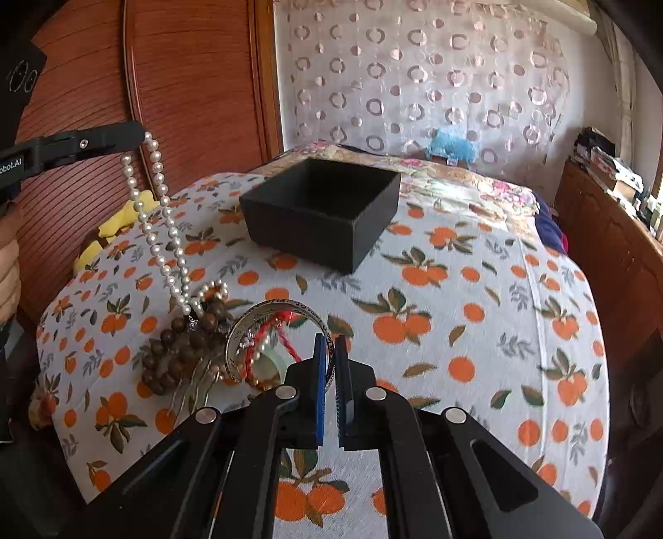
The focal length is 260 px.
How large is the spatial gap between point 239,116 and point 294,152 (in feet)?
1.272

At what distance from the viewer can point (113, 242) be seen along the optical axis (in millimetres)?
311

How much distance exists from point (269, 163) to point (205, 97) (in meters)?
0.493

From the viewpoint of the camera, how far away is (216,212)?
0.332 meters

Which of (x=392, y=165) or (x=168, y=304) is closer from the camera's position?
(x=168, y=304)

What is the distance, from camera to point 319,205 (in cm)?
31.7

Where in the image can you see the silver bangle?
(245,324)

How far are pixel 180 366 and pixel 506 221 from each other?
110.0 centimetres

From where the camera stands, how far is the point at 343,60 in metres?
1.458

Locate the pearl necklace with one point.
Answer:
[165,212]

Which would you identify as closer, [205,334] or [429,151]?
[205,334]

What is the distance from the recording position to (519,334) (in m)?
0.168

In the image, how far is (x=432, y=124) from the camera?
1.586 meters

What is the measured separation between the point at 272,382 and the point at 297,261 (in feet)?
0.405

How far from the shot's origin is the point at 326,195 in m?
0.317

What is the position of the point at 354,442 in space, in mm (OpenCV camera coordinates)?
(7, 50, 67)

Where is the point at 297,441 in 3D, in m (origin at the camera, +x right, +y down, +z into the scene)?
(-0.010, 0.049, 0.065)

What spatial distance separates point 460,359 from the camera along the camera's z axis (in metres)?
0.161

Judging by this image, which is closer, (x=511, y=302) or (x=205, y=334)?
(x=205, y=334)
